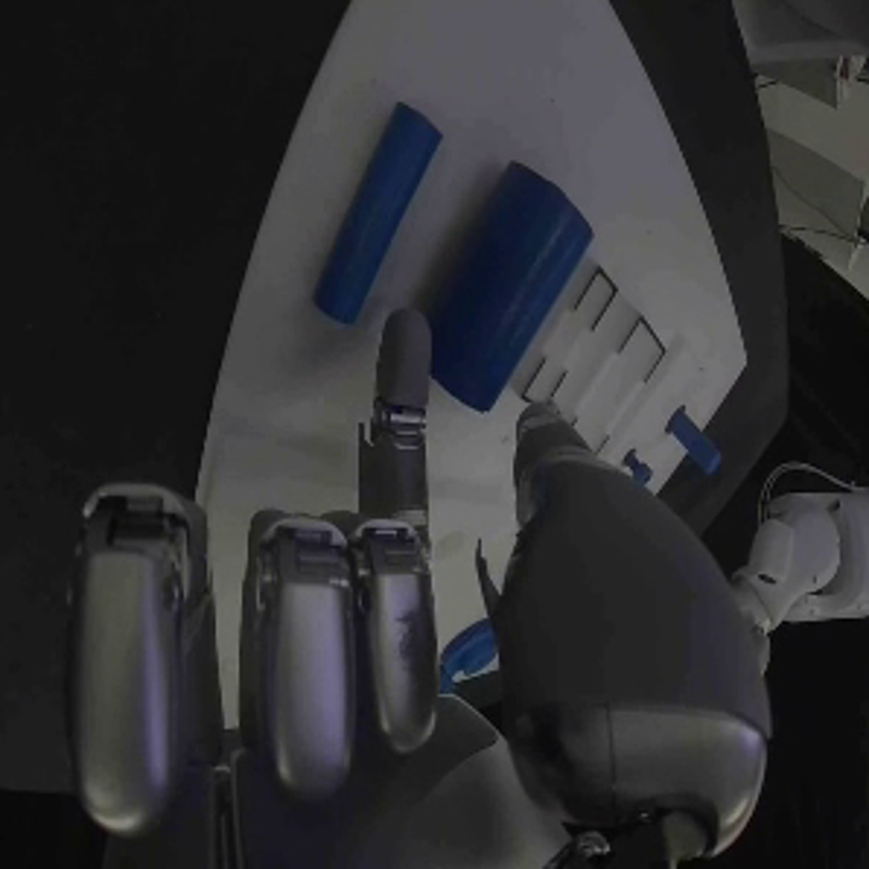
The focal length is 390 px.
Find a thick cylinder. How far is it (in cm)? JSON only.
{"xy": [505, 281], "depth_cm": 11.0}
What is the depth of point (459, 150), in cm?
10.8
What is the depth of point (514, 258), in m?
0.11
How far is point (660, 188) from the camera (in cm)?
14.9
